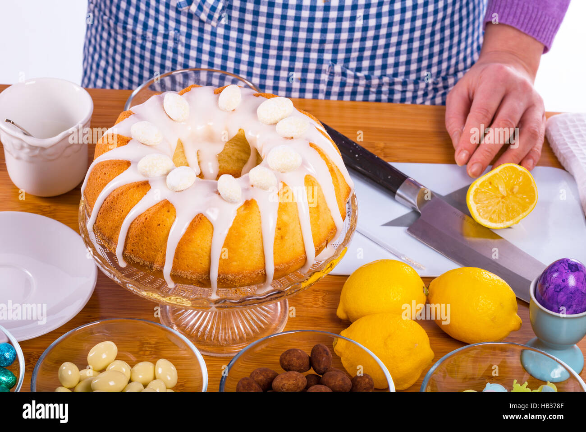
**Question:** I'm curious how wide the kitchen knife is.
**Answer:** Around 4.5 centimeters

**Question:** Quick check: the halved lemon at pixel (502, 196) wider than 5 centimeters? Return a boolean.
**Answer:** True

**Question:** The glass bowl at pixel (129, 351) to the whole lemon at pixel (386, 347), how far?
**Answer:** Around 21.5 centimeters

**Question:** Could you tell me whether the whole lemon at pixel (386, 347) would fit into a gap 10 centimeters wide? Return a boolean.
**Answer:** True

**Question:** What would you say the width of the bundt cake is?
**Answer:** Around 22.1 centimeters

